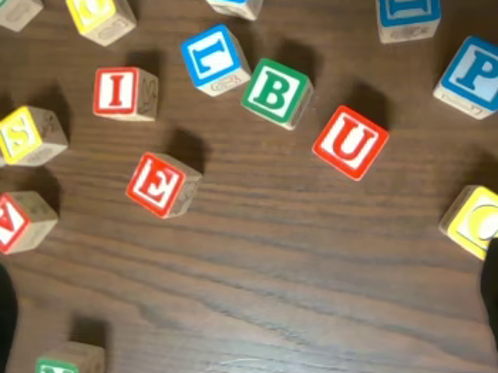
Input: Claim one: the green cube at column 278, row 91 sits left of the yellow cube at column 481, row 218. Claim two: the green cube at column 278, row 91 sits right of the yellow cube at column 481, row 218. Which claim is true, the first claim or the second claim?
Output: the first claim
Input: After rotating this photo by 360 degrees, is the yellow cube at column 481, row 218 to the left or right of the green cube at column 278, row 91?
Output: right
Input: Suppose a robot must pull the red-faced cube at column 350, row 141, not push it, so it lines up with the image centre. Which side of the red-faced cube at column 350, row 141 should the gripper hold, left or right?
Output: left
